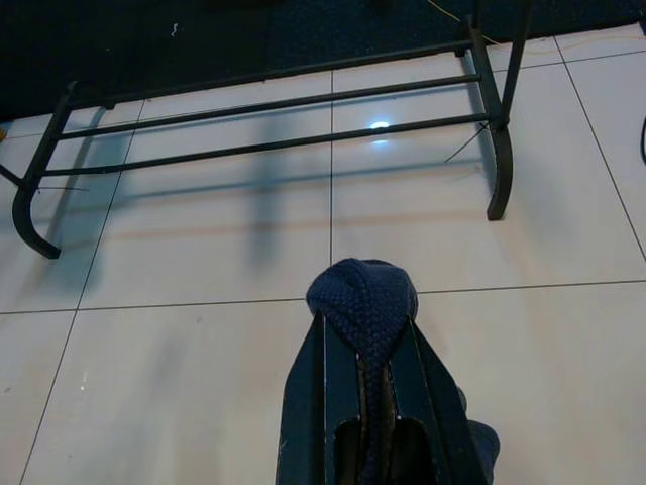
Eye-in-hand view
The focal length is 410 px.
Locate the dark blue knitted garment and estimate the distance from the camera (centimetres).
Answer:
[361, 294], 8.6 cm
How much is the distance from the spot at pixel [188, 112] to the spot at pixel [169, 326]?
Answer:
roughly 61.4 cm
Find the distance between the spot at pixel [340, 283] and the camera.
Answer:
roughly 9.2 cm
